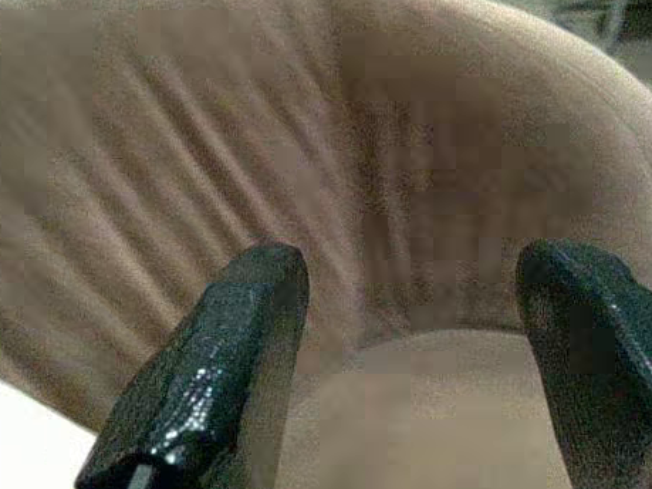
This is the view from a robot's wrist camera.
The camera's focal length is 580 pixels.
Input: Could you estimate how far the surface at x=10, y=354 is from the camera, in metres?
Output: about 0.376 metres
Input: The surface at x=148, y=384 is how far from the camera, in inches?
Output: about 2.6 inches
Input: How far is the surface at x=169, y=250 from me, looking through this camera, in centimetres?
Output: about 43.6 centimetres
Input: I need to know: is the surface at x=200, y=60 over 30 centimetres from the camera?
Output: yep
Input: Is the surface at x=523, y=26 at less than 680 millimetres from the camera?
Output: yep
